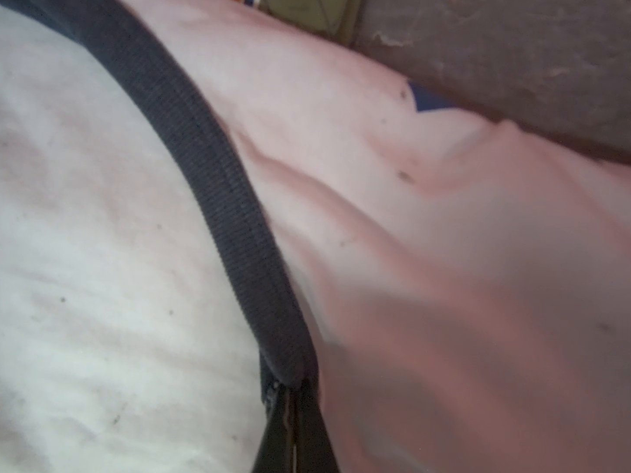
A string stretched from the point at (151, 68) to the point at (265, 417) would measure 108 mm.
A string stretched from the point at (180, 409) to the point at (295, 426) would measure 41 mm.
A string stretched from the point at (57, 270) to the point at (328, 142) would measure 89 mm.
The picture puts the point at (57, 270) at a depth of 80 mm.
The z-distance from the camera to the point at (205, 86) is 84 mm.
The camera depth at the point at (151, 68) is 82 mm.
